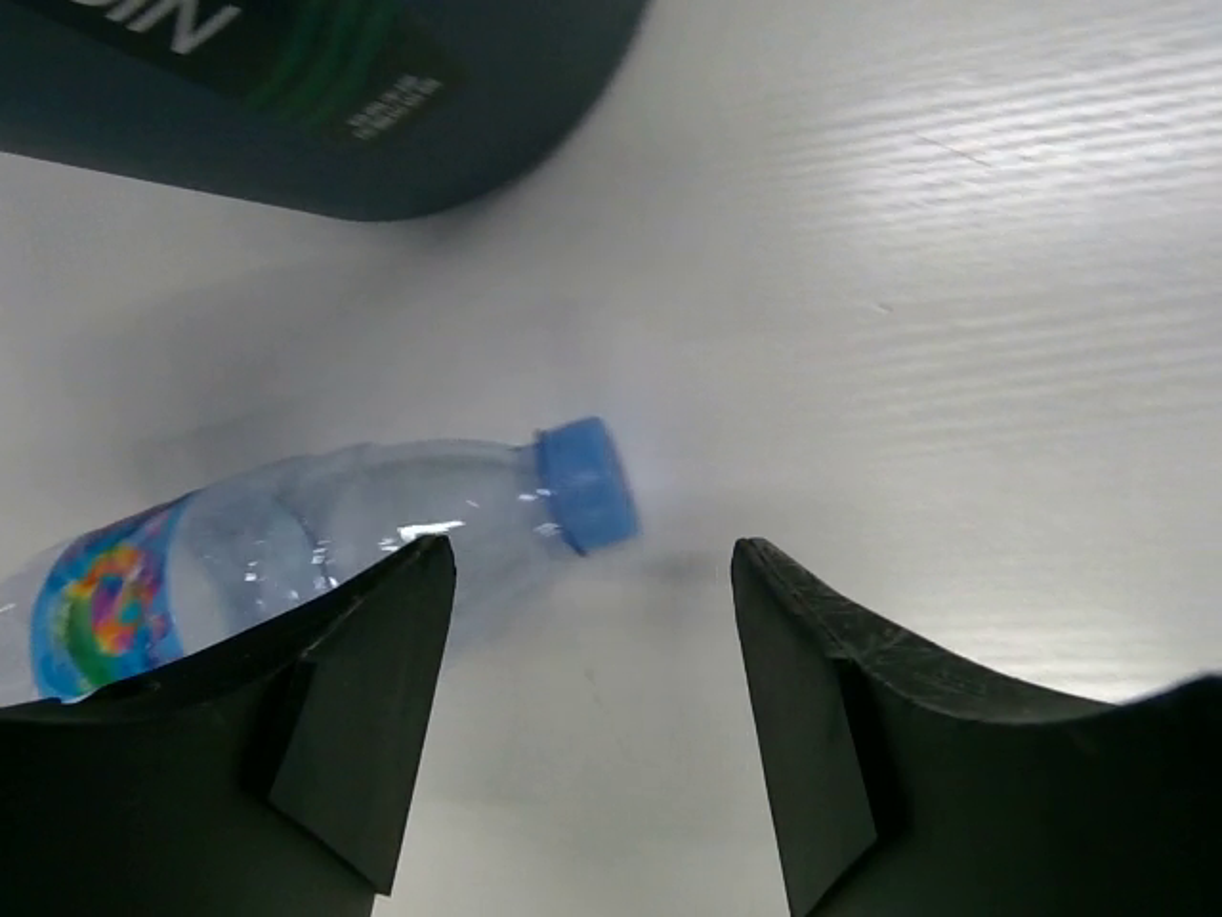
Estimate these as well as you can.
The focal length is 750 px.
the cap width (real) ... 1.9 cm
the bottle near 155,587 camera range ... 16.8 cm
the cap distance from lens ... 17.6 cm
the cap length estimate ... 3.1 cm
